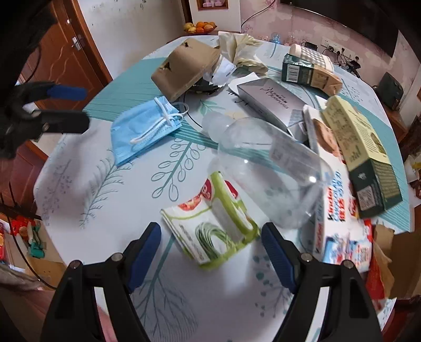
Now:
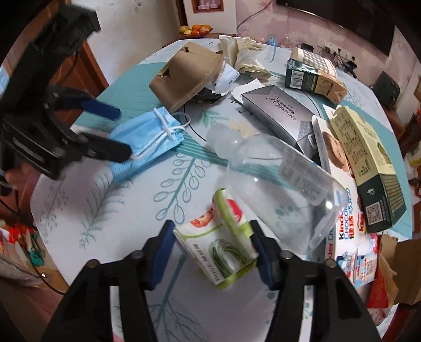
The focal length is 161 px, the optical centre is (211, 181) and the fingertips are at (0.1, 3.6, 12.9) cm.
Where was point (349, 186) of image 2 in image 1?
[340, 171]
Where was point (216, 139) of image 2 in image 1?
[210, 124]
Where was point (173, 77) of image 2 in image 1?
[173, 69]
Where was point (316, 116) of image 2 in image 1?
[309, 106]
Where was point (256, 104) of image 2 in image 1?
[250, 94]
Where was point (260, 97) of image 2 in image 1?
[254, 88]
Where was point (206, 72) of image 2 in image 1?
[203, 64]
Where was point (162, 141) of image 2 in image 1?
[161, 126]
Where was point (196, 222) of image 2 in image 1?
[184, 206]
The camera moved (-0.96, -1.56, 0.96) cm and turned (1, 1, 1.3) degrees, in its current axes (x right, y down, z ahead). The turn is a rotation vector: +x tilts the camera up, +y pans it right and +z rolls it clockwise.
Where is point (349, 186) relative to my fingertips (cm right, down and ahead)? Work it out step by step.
In image 1: (340, 171)
Lens distortion: too large to triangulate
Estimated depth ≈ 11.0 cm
Right of the camera ≈ 13.1 cm
Down from the camera ≈ 0.5 cm
Offset = (right, down, depth) - fingertips = (13.1, 0.5, 11.0) - (0.1, 3.6, 12.9) = (13.0, -3.1, -1.9) cm
Between the fingers? no
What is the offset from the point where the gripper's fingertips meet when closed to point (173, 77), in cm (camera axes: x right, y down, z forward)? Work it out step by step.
In image 1: (173, 69)
Lens distortion: too large to triangulate
Estimated depth ≈ 15.2 cm
Right of the camera ≈ -4.2 cm
Down from the camera ≈ -11.8 cm
Offset = (right, down, depth) - fingertips = (-4.2, -11.8, 15.2) - (0.1, 3.6, 12.9) = (-4.3, -15.4, 2.3) cm
Between the fingers? no
